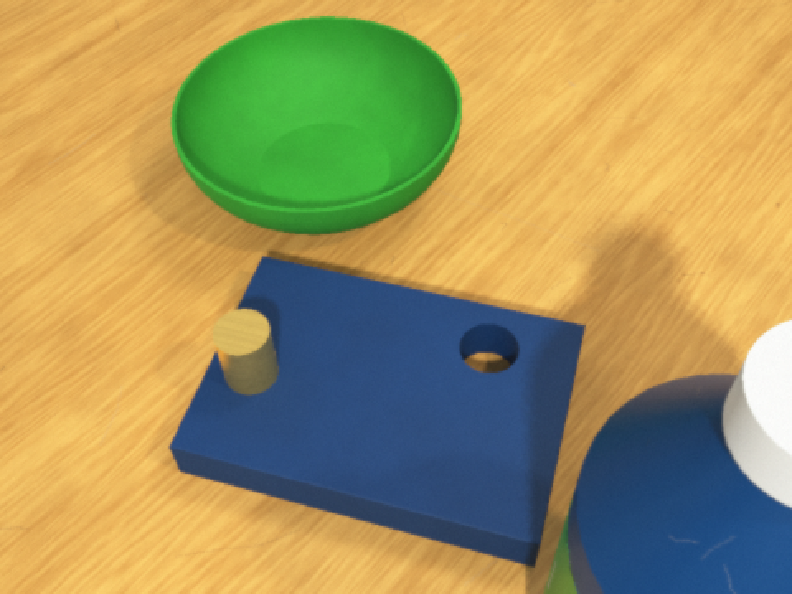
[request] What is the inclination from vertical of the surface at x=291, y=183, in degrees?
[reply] 90
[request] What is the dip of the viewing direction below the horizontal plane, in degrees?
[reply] 52
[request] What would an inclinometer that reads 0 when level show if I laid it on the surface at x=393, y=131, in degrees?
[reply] 30
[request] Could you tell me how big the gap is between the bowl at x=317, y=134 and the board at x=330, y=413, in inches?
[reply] 0.4
